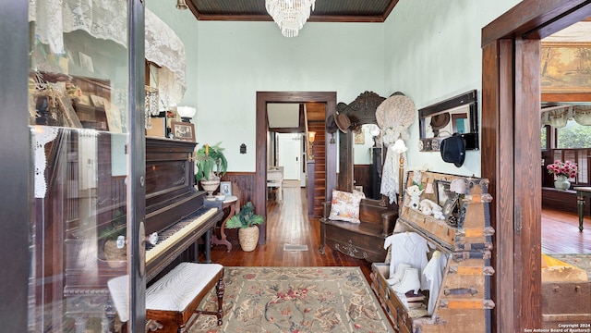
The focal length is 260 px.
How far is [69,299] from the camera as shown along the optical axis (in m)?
1.16

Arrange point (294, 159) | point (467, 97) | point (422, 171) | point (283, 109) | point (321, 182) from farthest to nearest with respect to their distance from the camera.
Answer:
point (294, 159) → point (283, 109) → point (321, 182) → point (422, 171) → point (467, 97)

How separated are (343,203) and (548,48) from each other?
2.50m

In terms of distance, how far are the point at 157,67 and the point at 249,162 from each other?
1.93 meters

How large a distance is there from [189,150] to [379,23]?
3.50 metres

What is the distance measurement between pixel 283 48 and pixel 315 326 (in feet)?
12.3

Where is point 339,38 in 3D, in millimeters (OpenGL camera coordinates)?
(693, 2022, -4148)

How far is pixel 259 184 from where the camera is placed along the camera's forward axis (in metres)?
4.14

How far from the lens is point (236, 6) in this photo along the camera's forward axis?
387 centimetres

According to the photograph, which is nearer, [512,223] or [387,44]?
[512,223]

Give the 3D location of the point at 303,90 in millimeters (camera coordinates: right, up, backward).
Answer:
(124, 1201, -4137)

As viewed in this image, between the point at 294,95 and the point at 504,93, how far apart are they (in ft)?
9.38

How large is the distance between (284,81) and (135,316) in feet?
12.0

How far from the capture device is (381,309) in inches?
91.2

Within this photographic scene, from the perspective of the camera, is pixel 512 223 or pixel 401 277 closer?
pixel 512 223

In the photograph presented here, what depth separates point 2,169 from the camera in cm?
53

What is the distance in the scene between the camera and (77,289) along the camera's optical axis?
3.94ft

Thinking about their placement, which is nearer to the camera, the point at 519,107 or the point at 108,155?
the point at 108,155

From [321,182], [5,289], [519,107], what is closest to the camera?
[5,289]

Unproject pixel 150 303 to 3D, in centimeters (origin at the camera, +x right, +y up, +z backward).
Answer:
(-88, -83, -159)

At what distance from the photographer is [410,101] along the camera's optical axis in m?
3.08

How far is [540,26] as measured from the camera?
1.53 m

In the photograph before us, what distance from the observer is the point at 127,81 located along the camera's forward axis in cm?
108
